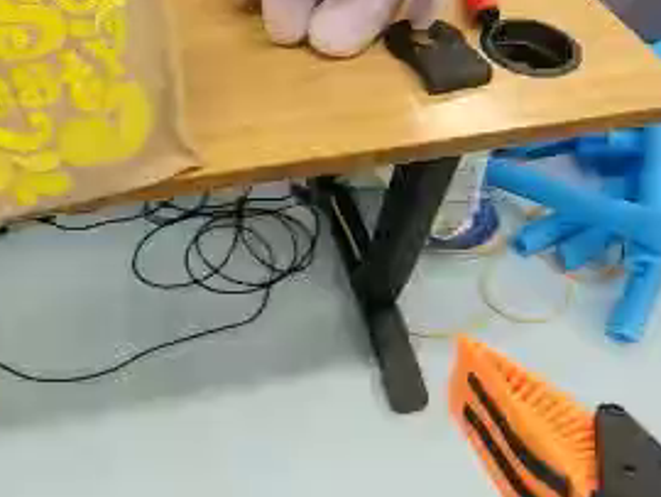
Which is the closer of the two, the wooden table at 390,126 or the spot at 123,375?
wooden table at 390,126
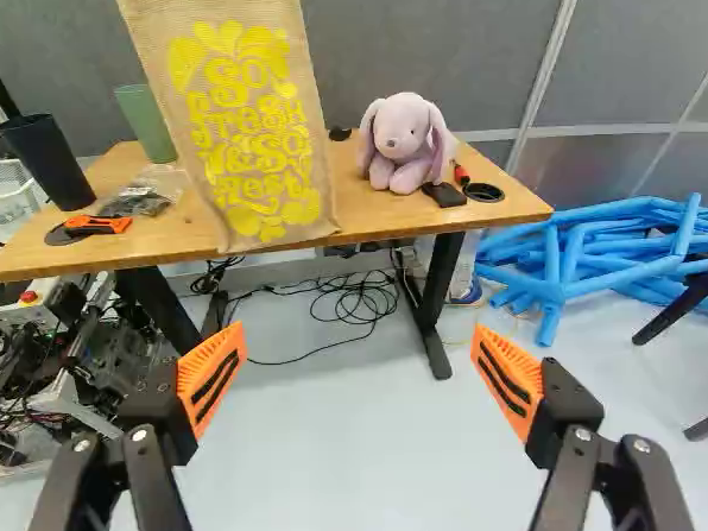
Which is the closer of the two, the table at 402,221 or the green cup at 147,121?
table
